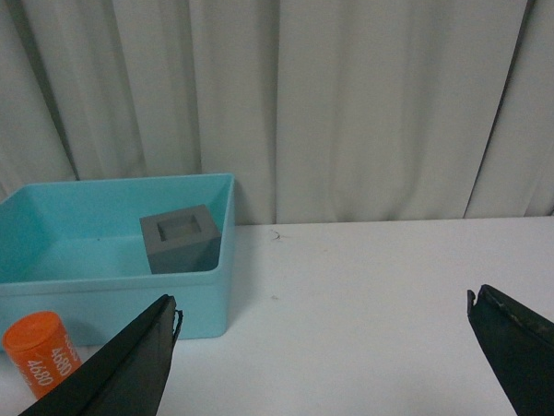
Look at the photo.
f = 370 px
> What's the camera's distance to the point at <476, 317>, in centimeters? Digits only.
9.8
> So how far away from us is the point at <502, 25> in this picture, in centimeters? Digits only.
45.2
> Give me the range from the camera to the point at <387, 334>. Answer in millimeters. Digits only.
421
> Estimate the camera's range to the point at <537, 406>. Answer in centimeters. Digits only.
7.7
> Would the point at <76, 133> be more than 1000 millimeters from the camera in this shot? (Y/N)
N
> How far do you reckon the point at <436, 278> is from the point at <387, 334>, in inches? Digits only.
5.3
